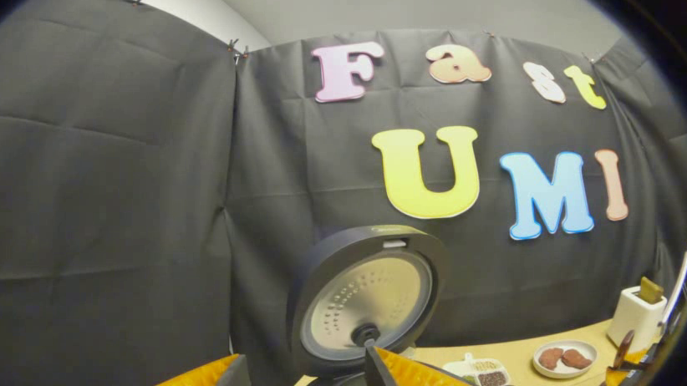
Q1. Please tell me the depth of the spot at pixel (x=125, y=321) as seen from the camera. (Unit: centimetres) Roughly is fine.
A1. Approximately 44 cm

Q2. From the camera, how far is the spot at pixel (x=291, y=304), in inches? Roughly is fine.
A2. Approximately 12 in

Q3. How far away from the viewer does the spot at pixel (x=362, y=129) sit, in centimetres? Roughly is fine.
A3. Approximately 94 cm

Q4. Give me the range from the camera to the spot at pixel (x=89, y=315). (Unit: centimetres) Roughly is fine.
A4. Approximately 34 cm

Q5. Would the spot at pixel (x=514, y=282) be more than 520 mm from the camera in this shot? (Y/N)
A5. Y

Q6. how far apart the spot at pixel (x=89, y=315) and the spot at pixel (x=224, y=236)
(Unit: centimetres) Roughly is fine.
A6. Approximately 59 cm

